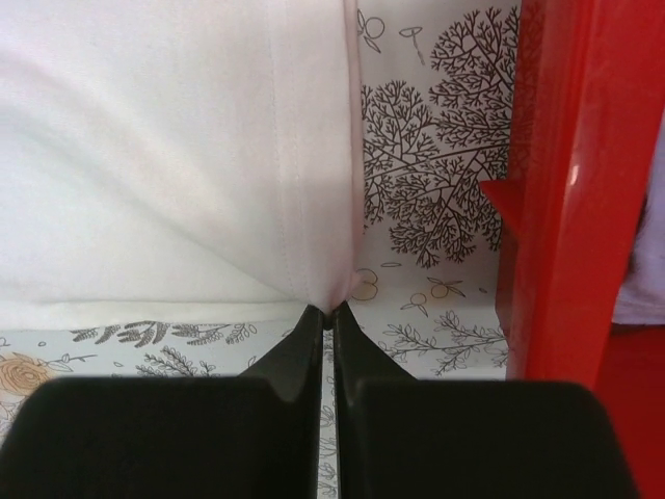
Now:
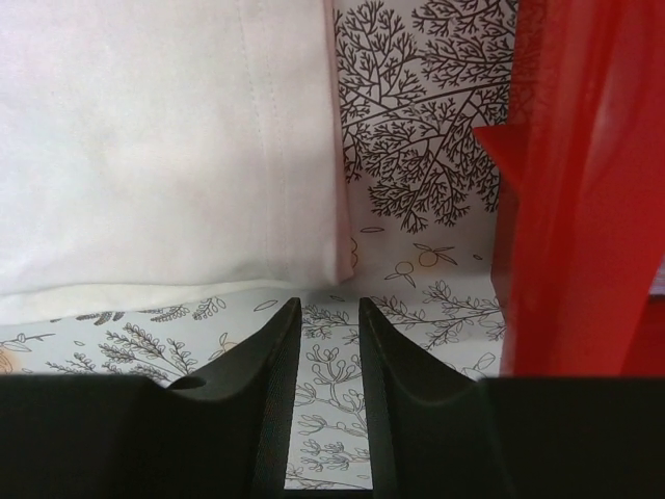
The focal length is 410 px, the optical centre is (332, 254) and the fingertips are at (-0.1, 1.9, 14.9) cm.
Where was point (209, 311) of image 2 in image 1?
[241, 336]
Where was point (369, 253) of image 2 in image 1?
[388, 285]
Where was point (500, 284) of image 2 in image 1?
[503, 314]
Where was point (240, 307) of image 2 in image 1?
[269, 332]
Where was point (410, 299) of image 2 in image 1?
[423, 328]
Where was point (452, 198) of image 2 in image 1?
[461, 238]
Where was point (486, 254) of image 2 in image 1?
[491, 287]
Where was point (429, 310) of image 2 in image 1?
[440, 337]
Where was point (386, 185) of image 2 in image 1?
[404, 227]
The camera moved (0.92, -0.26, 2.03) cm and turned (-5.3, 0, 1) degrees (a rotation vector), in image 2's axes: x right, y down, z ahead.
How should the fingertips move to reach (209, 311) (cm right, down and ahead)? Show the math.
Match in image 1: (241, 336)
Lens distortion: small
Corrected for the turn = (241, 336) rotated by (5.3, 0, -1) degrees = (243, 299)
Disparity in x = 243 − 209 = 34 px
Pixels from centre = 243 − 332 = -89 px
Depth = (focal length × move right − pixels from centre × move ahead) ÷ disparity = (410 × 0.92 − (-89) × 2.03) ÷ 34 = (377.2 − (-180.67)) ÷ 34 = 557.87 ÷ 34 = 16.4 cm
Right of the camera = (x − centre x) × depth ÷ focal length = (209 − 332) × 16.4 ÷ 410 = -4.9 cm
Down from the camera = (y − centre y) × depth ÷ focal length = (311 − 254) × 16.4 ÷ 410 = 2.3 cm
Offset = (right, down, depth) − fingertips = (-4.9, 2.3, 16.4) − (-0.1, 1.9, 14.9) = (-4.8, 0.4, 1.5) cm
Would the fingertips close on that exact spot? maybe
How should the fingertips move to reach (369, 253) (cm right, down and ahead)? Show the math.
Match in image 1: (388, 285)
Lens distortion: small
Corrected for the turn = (388, 285) rotated by (5.3, 0, -1) degrees = (388, 246)
Disparity in x = 388 − 369 = 19 px
Pixels from centre = 388 − 332 = 56 px
Depth = (focal length × move right − pixels from centre × move ahead) ÷ disparity = (410 × 0.92 − 56 × 2.03) ÷ 19 = (377.2 − 113.68) ÷ 19 = 263.52 ÷ 19 = 13.9 cm
Right of the camera = (x − centre x) × depth ÷ focal length = (369 − 332) × 13.9 ÷ 410 = 1.3 cm
Down from the camera = (y − centre y) × depth ÷ focal length = (253 − 254) × 13.9 ÷ 410 = 0.0 cm
Offset = (right, down, depth) − fingertips = (1.3, 0.0, 13.9) − (-0.1, 1.9, 14.9) = (1.4, -1.9, -1.0) cm
Would the fingertips close on that exact spot? no
